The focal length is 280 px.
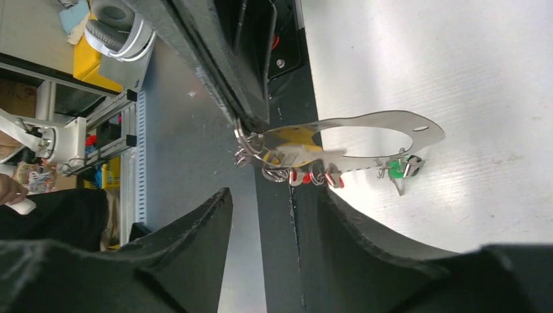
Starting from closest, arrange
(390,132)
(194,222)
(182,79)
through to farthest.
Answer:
(194,222)
(390,132)
(182,79)

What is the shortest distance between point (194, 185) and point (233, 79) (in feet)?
1.50

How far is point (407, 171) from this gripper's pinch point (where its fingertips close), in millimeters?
238

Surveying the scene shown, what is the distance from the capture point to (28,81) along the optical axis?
220.3cm

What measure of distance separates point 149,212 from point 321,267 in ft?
1.42

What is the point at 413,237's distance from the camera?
12.59 inches

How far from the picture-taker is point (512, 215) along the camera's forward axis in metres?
0.27

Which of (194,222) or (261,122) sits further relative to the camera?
(261,122)

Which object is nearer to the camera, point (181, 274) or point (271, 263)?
point (181, 274)

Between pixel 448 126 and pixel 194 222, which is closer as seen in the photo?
pixel 194 222

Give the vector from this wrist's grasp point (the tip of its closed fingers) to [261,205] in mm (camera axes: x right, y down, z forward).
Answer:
(-24, 56, 301)

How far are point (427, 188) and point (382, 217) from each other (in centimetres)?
6.2

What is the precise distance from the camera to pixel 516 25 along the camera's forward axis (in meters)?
0.29

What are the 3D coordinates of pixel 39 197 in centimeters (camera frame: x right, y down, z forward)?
(-73.5, 11.9, 86.1)

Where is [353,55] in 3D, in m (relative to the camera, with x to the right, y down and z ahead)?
(0.107, -0.144, 0.390)

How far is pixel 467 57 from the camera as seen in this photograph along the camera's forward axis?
31.0cm

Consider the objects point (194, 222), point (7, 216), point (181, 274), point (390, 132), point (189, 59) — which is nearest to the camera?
point (181, 274)

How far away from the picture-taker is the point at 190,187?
1.845 ft

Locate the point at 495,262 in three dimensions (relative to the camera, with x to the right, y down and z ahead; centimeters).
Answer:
(2.5, 1.2, 3.2)

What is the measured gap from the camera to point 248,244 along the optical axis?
1.505 feet

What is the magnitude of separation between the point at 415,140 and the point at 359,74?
12.1 centimetres

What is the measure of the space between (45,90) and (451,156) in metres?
2.82

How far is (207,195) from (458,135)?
41.0 centimetres

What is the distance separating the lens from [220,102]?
0.448 ft

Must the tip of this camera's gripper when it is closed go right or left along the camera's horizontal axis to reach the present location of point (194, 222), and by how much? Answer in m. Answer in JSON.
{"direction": "left", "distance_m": 0.026}

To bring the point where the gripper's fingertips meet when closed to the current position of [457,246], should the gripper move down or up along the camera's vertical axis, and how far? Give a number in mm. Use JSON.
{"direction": "down", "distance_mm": 75}

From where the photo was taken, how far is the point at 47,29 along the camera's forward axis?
82.91 inches
